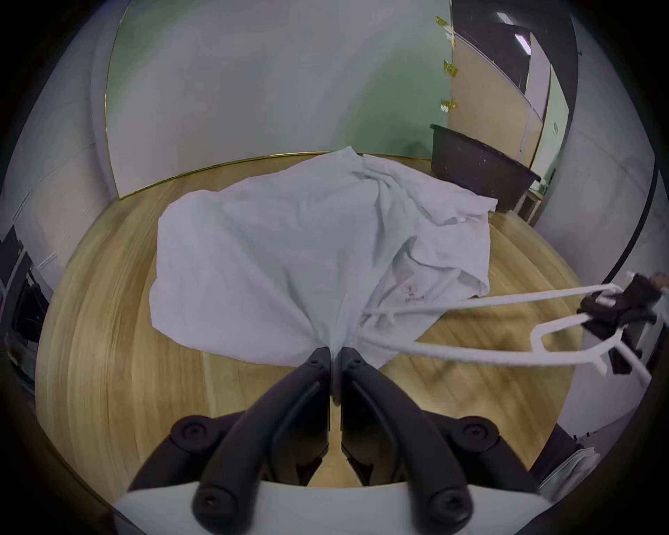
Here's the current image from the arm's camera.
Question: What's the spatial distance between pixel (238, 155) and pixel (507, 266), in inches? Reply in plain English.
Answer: A string stretched from pixel (238, 155) to pixel (507, 266) would measure 25.0 in.

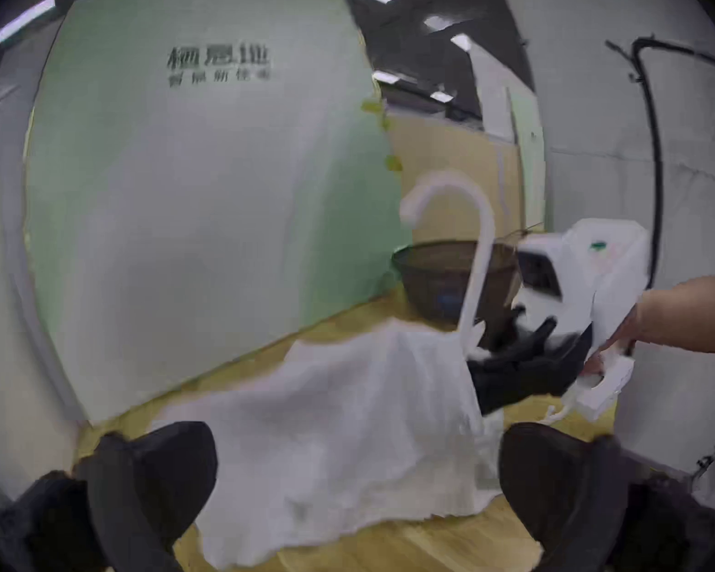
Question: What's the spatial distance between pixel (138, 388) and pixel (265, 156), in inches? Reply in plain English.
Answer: A string stretched from pixel (138, 388) to pixel (265, 156) would measure 26.5 in.

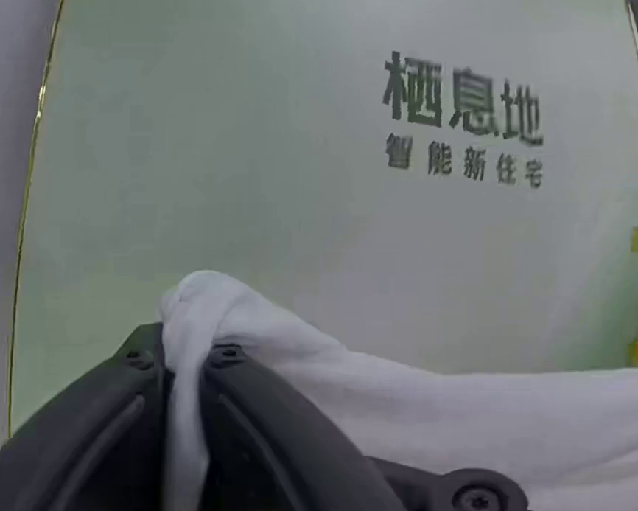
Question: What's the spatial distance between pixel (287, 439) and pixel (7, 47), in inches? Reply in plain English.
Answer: A string stretched from pixel (287, 439) to pixel (7, 47) would measure 18.2 in.

